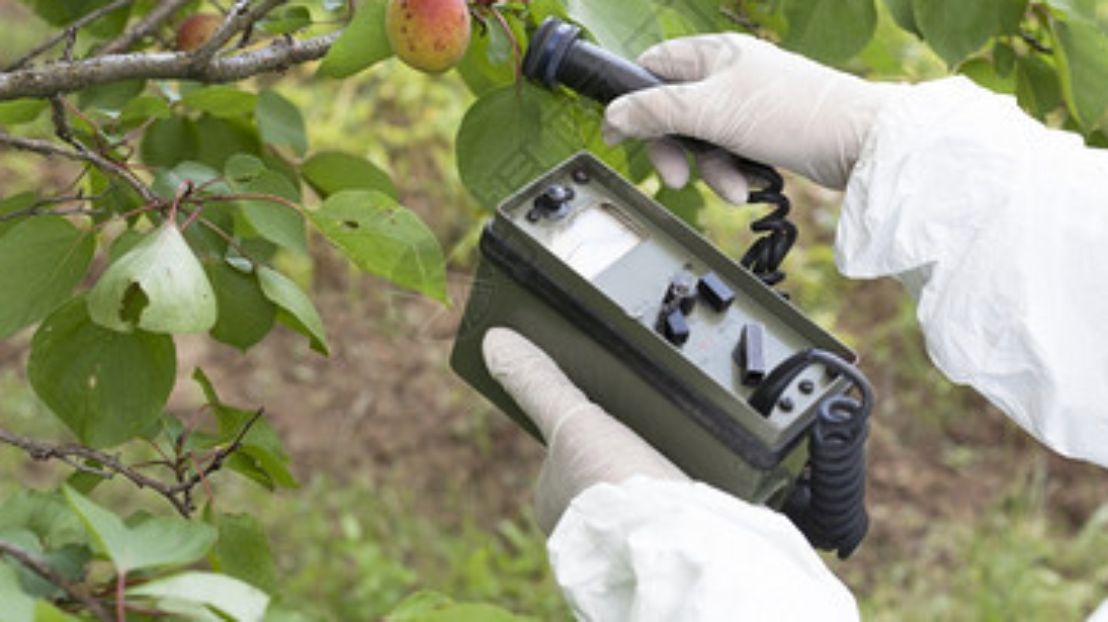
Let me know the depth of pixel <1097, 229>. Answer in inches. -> I'd say 42.7 inches.
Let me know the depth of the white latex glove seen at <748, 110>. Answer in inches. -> I'd say 45.7 inches.
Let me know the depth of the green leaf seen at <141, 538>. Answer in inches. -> I'd say 33.8 inches.
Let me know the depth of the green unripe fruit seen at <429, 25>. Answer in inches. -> I'd say 41.5 inches.
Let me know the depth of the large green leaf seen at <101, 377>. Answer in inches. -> I'd say 41.3 inches.
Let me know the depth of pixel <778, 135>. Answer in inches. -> I'd say 46.1 inches.
